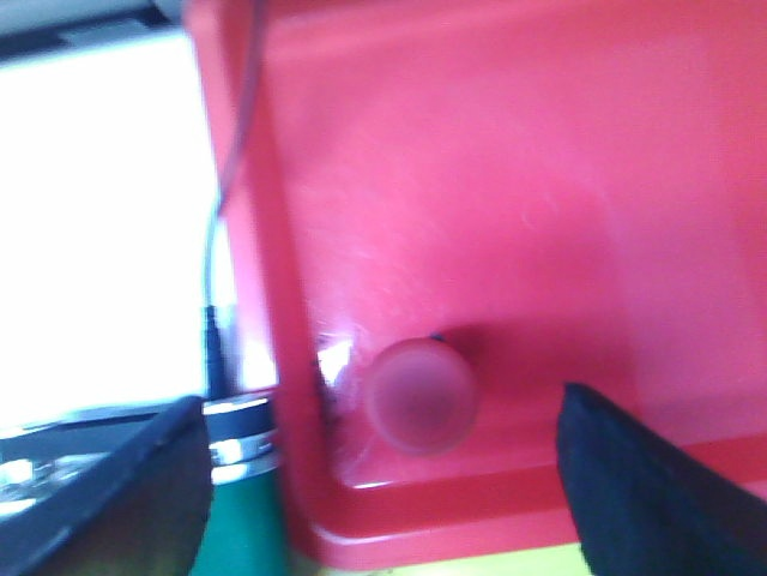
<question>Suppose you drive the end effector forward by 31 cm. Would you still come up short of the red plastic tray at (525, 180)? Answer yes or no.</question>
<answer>no</answer>
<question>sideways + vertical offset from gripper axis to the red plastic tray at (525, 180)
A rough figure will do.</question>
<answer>right by 6 cm, up by 2 cm</answer>
